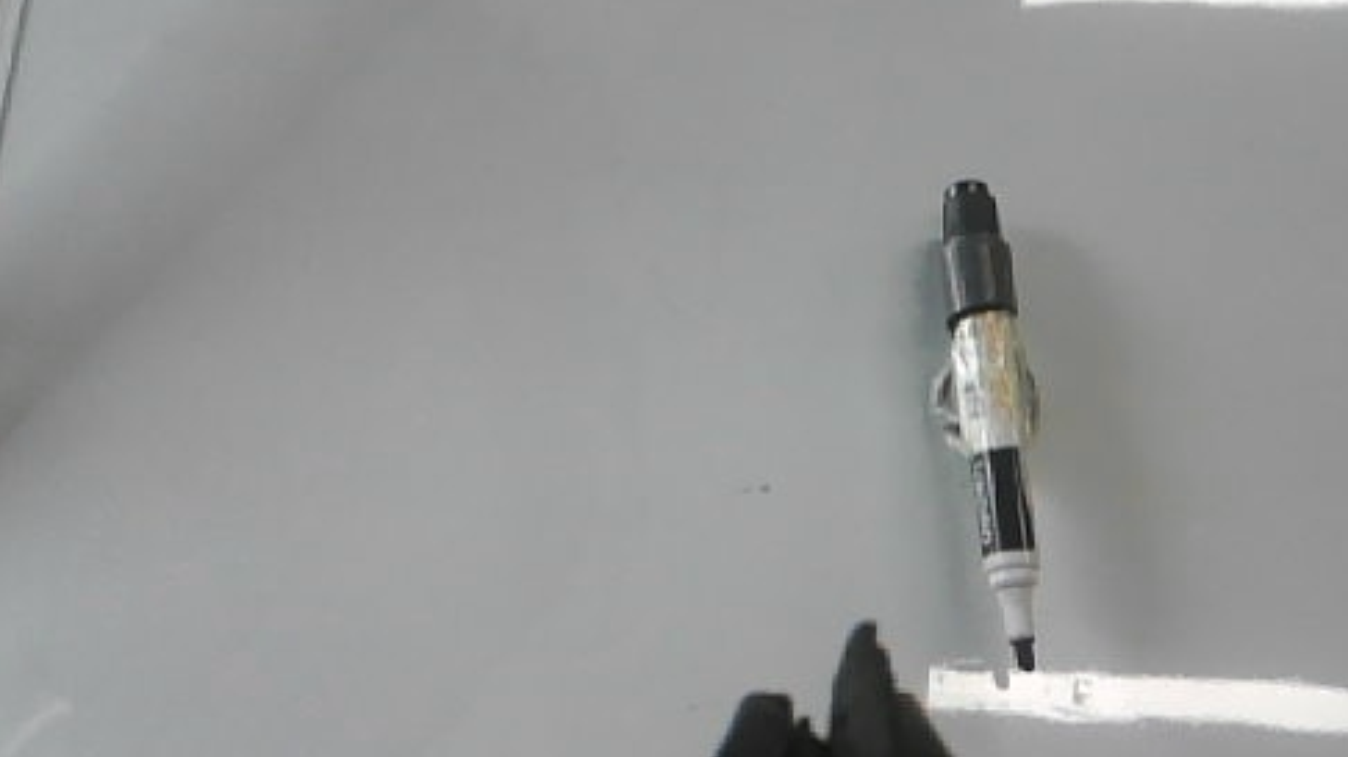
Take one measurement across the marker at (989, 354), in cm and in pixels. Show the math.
Real size ~ 13.0 cm
Opposite edges: (977, 180), (1011, 644)
Size in the image = sqrt((1011 - 977)**2 + (644 - 180)**2) = 465 px
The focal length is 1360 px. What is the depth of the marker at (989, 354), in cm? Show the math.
Depth = focal length * real size / size in the image = 1360 * 13.0 / 465 = 38.0 cm
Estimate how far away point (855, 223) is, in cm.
40.3
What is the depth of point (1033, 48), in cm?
41.6
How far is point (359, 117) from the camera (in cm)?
41.0
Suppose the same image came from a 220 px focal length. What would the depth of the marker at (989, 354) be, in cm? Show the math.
Depth = focal length * real size / size in the image = 220 * 13.0 / 465 = 6.2 cm
